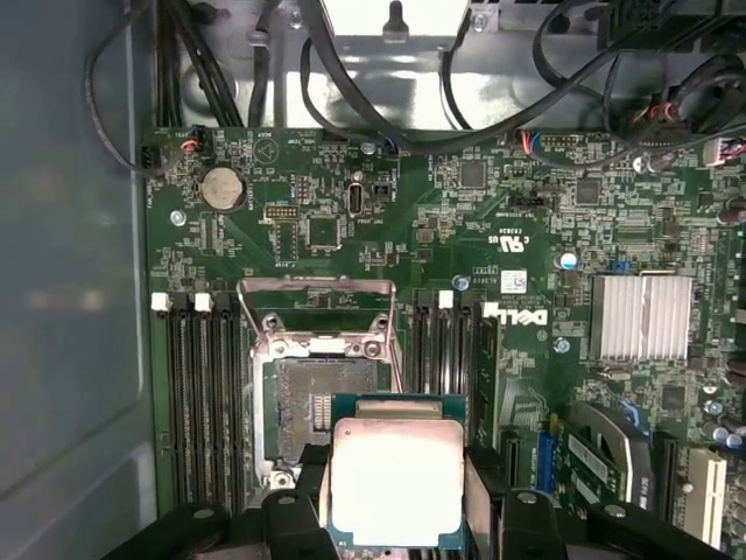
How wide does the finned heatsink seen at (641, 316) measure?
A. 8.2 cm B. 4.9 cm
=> B.
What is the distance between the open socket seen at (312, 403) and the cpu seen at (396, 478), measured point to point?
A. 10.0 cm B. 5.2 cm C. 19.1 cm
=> A.
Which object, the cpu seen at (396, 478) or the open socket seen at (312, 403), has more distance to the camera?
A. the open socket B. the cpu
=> A.
